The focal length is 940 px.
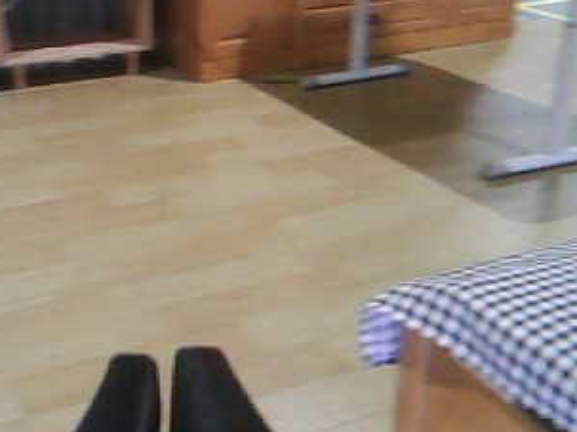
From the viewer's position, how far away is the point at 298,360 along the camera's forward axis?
1.726m

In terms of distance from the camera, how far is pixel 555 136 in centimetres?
287.8

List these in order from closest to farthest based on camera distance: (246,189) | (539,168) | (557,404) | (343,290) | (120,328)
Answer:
(557,404) < (120,328) < (343,290) < (246,189) < (539,168)

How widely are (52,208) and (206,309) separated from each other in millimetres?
615

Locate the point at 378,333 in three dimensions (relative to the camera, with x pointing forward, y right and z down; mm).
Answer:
(1036, 94, 126)

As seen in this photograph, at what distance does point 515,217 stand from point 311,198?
55.8 centimetres

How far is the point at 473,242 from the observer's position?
2194 mm

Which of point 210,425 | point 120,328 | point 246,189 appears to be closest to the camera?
point 210,425

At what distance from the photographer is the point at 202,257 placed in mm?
2073

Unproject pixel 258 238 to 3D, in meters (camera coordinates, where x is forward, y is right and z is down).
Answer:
(2.166, -0.070, 0.053)

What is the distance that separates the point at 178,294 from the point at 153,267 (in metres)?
0.132

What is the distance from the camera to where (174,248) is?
2108mm

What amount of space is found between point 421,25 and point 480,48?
282mm

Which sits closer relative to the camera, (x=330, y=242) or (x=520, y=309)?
(x=520, y=309)

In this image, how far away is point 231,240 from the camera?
2152mm

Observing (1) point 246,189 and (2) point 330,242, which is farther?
(1) point 246,189

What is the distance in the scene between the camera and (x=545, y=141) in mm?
3083

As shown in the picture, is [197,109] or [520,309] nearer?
[520,309]

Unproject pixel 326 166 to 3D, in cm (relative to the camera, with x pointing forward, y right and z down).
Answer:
(256.0, 10.0, -13.2)

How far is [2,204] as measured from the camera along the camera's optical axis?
2286mm

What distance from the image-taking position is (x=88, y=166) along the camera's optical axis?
99.80 inches

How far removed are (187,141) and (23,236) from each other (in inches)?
28.16

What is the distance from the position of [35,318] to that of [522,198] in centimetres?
144.0
